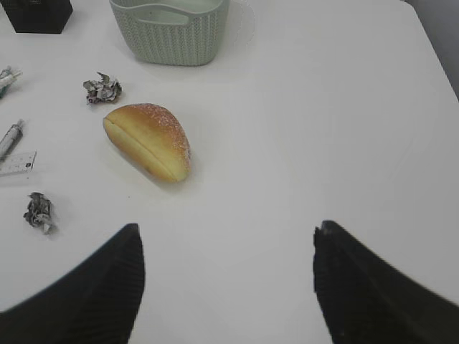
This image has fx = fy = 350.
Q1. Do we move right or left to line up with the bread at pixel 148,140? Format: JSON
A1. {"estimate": "left"}

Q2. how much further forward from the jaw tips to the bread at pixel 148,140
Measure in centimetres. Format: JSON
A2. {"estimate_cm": 24}

